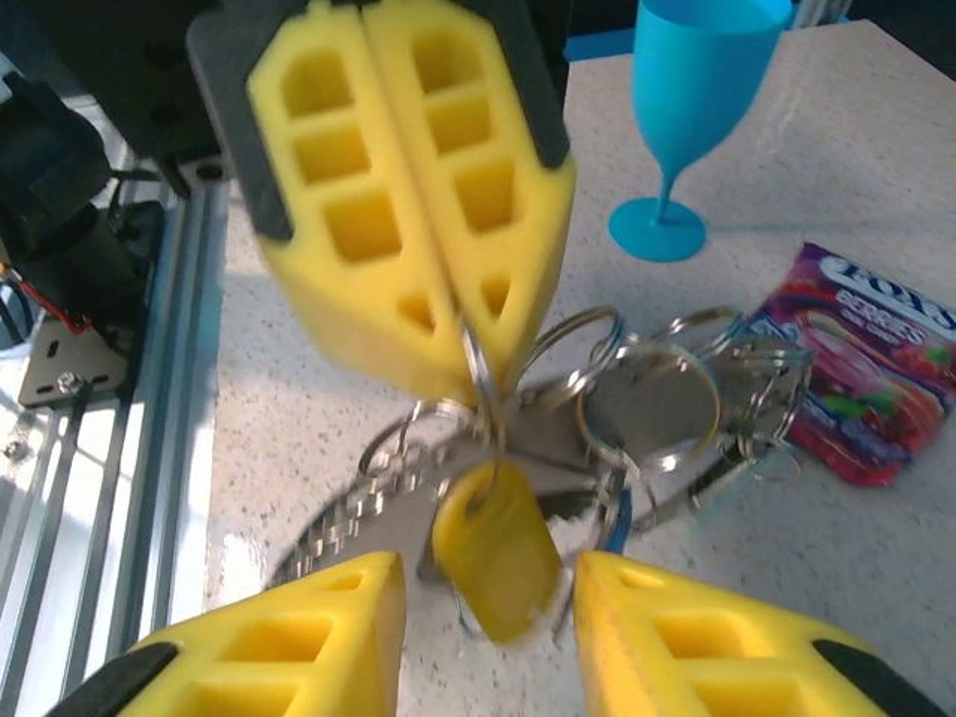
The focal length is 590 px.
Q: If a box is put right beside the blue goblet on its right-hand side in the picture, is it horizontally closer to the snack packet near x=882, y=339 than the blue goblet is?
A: yes
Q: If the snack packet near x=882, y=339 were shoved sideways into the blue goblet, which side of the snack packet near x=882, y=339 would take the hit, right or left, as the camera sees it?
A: left
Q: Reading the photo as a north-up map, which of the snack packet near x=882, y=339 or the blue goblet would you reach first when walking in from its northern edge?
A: the blue goblet
